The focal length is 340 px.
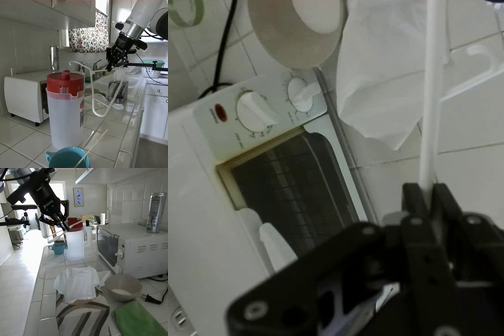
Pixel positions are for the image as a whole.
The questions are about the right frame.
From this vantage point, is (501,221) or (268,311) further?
(501,221)

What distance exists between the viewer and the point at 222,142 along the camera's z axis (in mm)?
327

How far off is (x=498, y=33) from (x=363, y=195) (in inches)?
10.74

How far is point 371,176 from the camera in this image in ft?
1.574

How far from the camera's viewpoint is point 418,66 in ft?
1.202

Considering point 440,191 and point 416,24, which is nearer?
point 440,191

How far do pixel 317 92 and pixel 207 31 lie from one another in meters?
0.241

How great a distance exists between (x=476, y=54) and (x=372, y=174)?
0.207 metres

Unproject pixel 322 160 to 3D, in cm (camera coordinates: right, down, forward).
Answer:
(-1.6, -0.9, 43.7)

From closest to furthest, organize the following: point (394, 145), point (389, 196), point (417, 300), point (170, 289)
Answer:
point (417, 300) < point (394, 145) < point (389, 196) < point (170, 289)

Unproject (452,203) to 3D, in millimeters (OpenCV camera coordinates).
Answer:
(50, 15, 142)

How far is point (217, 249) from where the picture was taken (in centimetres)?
38.0

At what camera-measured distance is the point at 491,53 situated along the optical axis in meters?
0.328

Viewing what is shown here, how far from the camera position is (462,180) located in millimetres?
407

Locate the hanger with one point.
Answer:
(432, 93)

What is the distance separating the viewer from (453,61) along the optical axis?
14.01 inches

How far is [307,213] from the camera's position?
49.6cm

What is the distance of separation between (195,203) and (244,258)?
7.5 centimetres
